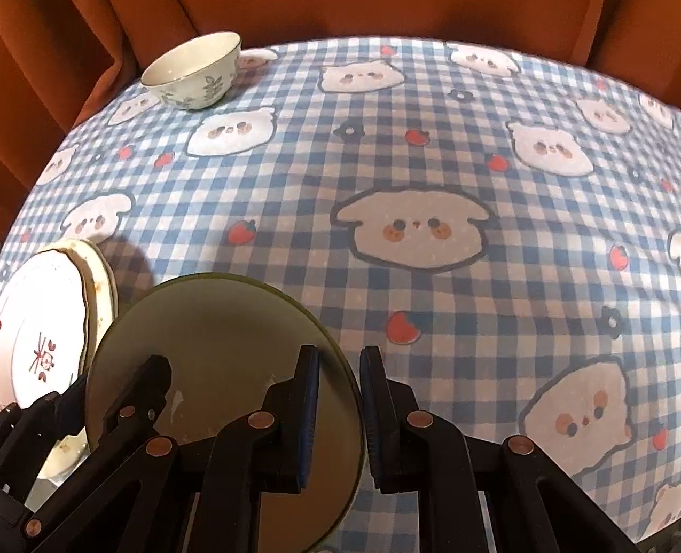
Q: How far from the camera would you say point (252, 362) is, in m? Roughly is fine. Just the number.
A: 0.13
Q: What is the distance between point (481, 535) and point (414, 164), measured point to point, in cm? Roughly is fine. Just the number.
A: 27
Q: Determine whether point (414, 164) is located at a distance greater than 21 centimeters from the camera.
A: Yes
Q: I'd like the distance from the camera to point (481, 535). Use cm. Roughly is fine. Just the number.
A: 4
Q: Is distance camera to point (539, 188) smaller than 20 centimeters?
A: No
